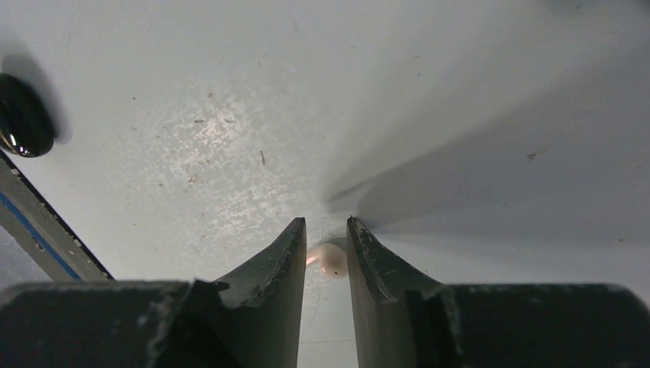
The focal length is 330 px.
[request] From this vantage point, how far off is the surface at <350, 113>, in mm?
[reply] 124
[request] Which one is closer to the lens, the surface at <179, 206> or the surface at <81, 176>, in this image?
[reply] surface at <179, 206>
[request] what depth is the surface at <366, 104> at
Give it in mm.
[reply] 120
